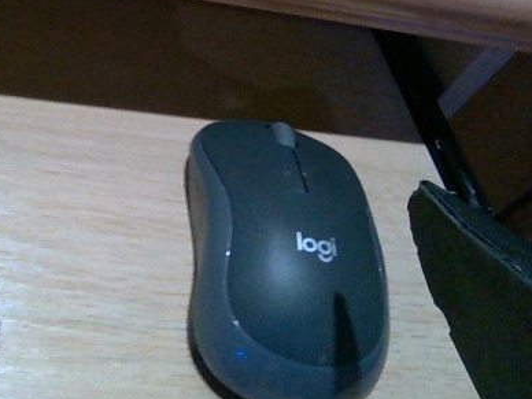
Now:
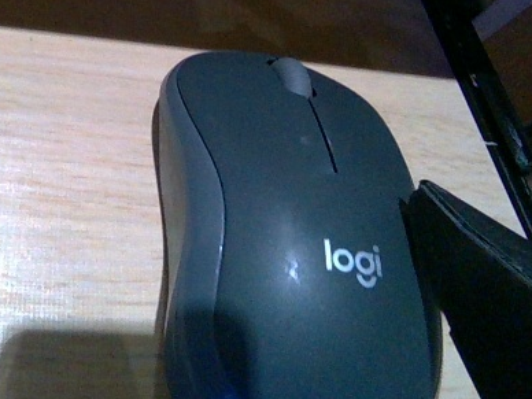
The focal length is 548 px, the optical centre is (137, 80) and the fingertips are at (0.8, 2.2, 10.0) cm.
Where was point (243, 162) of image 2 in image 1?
[245, 186]
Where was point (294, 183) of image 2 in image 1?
[278, 198]
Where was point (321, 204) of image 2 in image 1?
[296, 211]
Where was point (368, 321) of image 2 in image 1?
[327, 282]
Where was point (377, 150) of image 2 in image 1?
[342, 181]
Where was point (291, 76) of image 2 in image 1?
[281, 133]
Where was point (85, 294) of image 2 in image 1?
[138, 286]
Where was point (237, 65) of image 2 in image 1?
[244, 128]
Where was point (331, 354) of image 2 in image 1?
[301, 298]
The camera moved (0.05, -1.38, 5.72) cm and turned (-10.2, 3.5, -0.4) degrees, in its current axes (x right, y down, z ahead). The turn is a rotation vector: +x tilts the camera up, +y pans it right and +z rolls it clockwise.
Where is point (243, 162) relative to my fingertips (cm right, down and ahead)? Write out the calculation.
Match in image 1: (245, 186)
Lens distortion: small
Without the rotation = (245, 186) rotated by (10.2, -3.5, 0.4) degrees = (209, 87)
Shift in y = 87 − 162 = -75 px
Pixels from centre = 87 − 80 = 7 px
Depth = (focal length × move down − pixels from centre × move ahead) / shift = (548 × (-1.38) − 7 × 5.72) / (-75) = (-756.24 − 40.04) / (-75) = -796.28 / (-75) = 10.6 cm
Right of the camera = (x − centre x) × depth / focal length = (243 − 137) × 10.6 / 548 = 2.1 cm
Down from the camera = (y − centre y) × depth / focal length = (162 − 80) × 10.6 / 548 = 1.6 cm
Offset = (right, down, depth) − fingertips = (2.1, 1.6, 10.6) − (0.8, 2.2, 10.0) = (1.3, -0.6, 0.6) cm
Would closing now pinch that exact spot? maybe
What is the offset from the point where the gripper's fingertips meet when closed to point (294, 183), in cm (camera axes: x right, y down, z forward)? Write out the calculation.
Match in image 1: (278, 198)
Lens distortion: small
Without the rotation = (278, 198) rotated by (10.2, -3.5, 0.4) degrees = (240, 99)
Shift in y = 99 − 183 = -84 px
Pixels from centre = 99 − 80 = 19 px
Depth = (focal length × move down − pixels from centre × move ahead) / shift = (548 × (-1.38) − 19 × 5.72) / (-84) = (-756.24 − 108.68) / (-84) = -864.92 / (-84) = 10.3 cm
Right of the camera = (x − centre x) × depth / focal length = (294 − 137) × 10.3 / 548 = 3.0 cm
Down from the camera = (y − centre y) × depth / focal length = (183 − 80) × 10.3 / 548 = 1.9 cm
Offset = (right, down, depth) − fingertips = (3.0, 1.9, 10.3) − (0.8, 2.2, 10.0) = (2.2, -0.3, 0.3) cm
Would closing now pinch that exact spot? maybe
